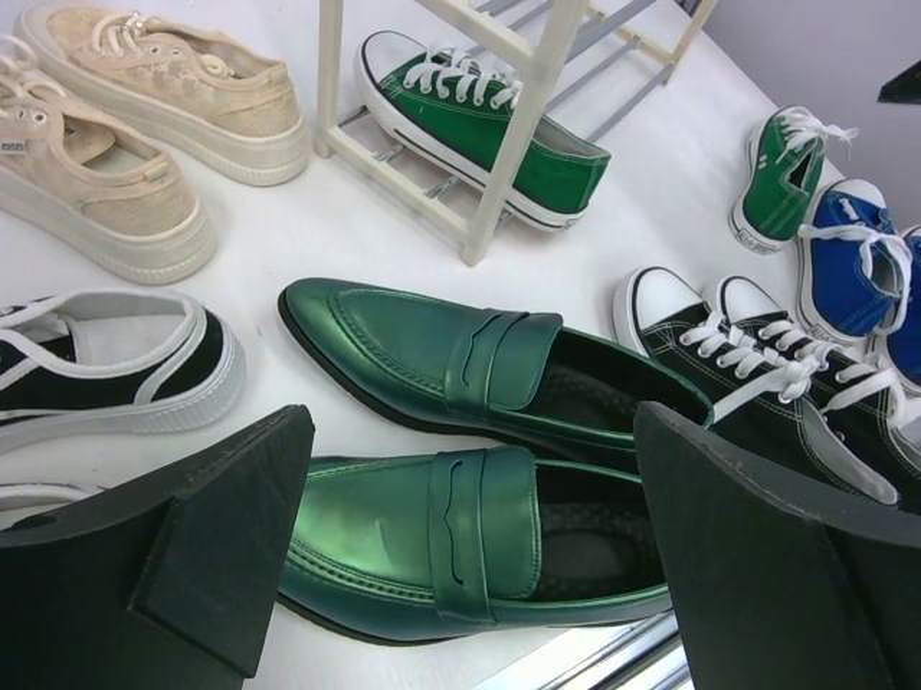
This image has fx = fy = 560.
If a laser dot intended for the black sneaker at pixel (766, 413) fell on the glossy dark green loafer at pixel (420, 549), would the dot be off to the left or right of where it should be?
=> left
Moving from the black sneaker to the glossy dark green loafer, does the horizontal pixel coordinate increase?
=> no
